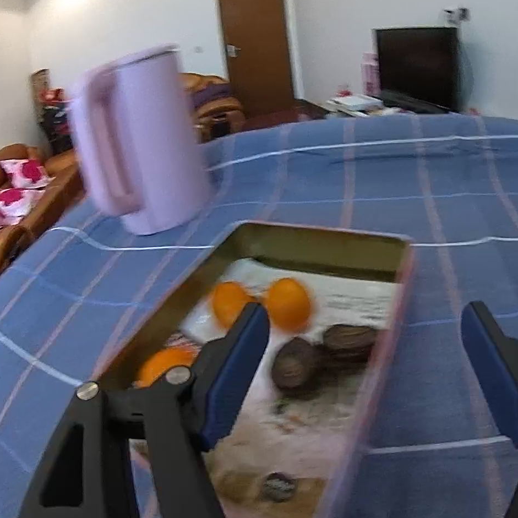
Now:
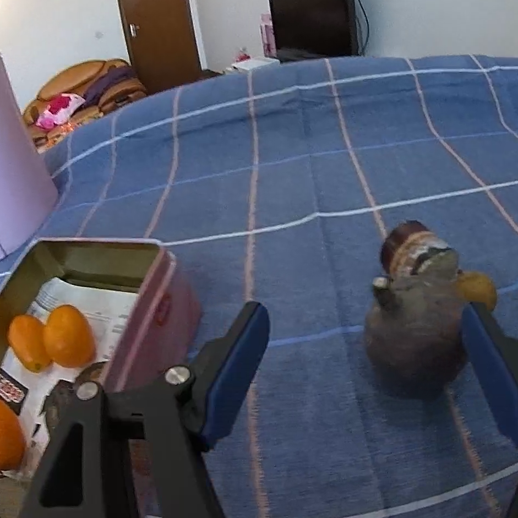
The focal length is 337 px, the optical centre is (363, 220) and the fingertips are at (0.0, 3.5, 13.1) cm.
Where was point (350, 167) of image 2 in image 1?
[505, 206]
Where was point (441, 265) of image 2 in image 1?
out of view
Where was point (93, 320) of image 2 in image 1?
[310, 295]
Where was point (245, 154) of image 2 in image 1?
[414, 185]
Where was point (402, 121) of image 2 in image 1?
out of view
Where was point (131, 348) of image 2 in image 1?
[402, 316]
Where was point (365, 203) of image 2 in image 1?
out of view
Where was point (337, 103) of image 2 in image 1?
[489, 155]
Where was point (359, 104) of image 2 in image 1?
[505, 158]
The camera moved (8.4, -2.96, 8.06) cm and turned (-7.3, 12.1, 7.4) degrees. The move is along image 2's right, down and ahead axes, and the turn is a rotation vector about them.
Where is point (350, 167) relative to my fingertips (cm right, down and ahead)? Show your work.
Match in image 1: (505, 206)
Lens distortion: too large to triangulate
Depth by eye ≈ 28.4 cm
Right of the camera = (x - centre x) × depth / focal length = (350 - 363) × 28.4 / 337 = -1.1 cm
Down from the camera = (y - centre y) × depth / focal length = (167 - 220) × 28.4 / 337 = -4.5 cm
From the fingertips = (right, down, depth) - fingertips = (-1.1, -4.5, 28.4) - (0.0, 3.5, 13.1) = (-1.1, -8.0, 15.3) cm
Between the fingers? no
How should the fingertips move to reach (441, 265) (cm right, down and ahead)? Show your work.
Match in image 1: out of view, so can't triangulate
Depth by eye ≈ 15.9 cm
Right of the camera = (x - centre x) × depth / focal length = (441 - 363) × 15.9 / 337 = 3.7 cm
Down from the camera = (y - centre y) × depth / focal length = (265 - 220) × 15.9 / 337 = 2.1 cm
From the fingertips = (right, down, depth) - fingertips = (3.7, 2.1, 15.9) - (0.0, 3.5, 13.1) = (3.7, -1.4, 2.8) cm
Between the fingers? no
